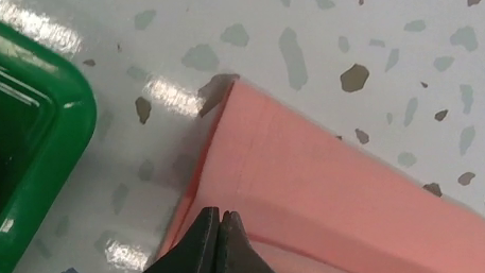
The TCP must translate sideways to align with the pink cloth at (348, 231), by 6.9 cm right.
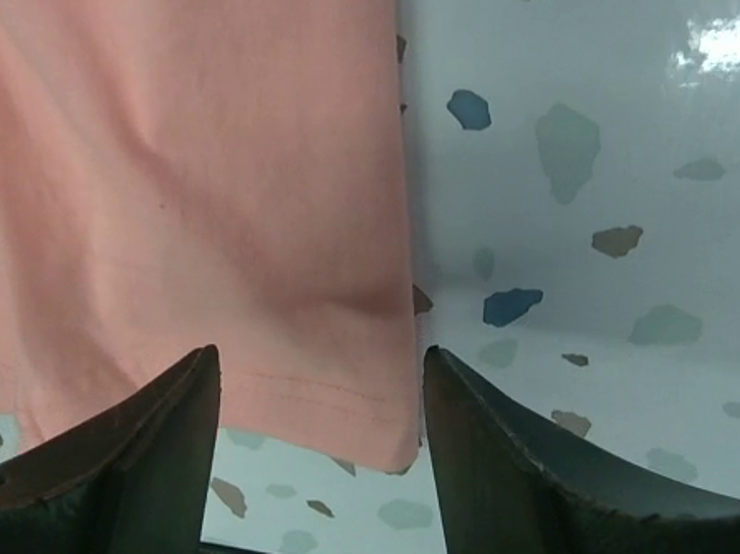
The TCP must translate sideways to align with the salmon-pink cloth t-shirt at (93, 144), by 5.5 cm left.
